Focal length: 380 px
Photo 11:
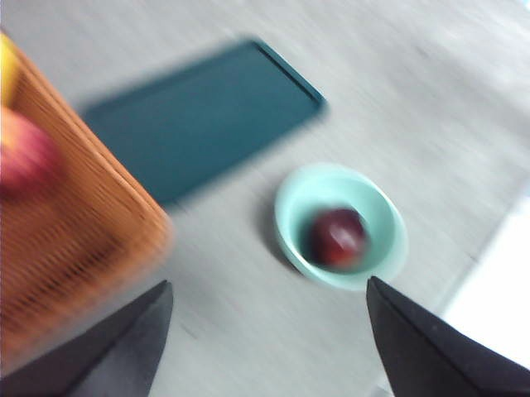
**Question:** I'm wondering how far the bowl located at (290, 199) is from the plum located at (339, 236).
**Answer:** 2.5in

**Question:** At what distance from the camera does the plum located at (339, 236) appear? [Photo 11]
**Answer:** 13.4in

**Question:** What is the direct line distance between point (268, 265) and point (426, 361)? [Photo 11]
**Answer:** 11.5in

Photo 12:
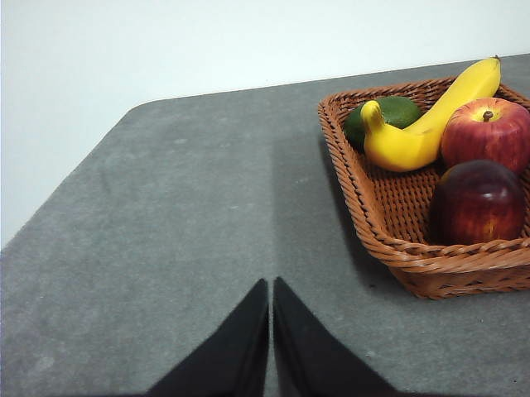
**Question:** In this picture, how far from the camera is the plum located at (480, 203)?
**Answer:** 9.3in

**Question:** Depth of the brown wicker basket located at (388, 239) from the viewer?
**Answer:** 8.5in

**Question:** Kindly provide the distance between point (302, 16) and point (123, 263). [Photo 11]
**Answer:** 18.9in

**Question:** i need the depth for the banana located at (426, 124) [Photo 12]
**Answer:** 14.1in

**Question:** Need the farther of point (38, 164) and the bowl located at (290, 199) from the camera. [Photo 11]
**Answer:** the bowl located at (290, 199)

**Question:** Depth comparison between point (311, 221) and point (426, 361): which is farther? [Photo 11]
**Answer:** point (311, 221)

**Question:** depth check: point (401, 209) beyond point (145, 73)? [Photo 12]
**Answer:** no

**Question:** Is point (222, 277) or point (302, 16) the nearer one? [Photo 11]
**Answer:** point (222, 277)

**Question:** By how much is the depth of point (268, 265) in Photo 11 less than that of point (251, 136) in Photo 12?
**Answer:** 6.1in

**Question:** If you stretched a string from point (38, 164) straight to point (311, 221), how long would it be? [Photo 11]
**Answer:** 9.9in

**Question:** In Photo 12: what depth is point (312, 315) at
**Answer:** 3.8in

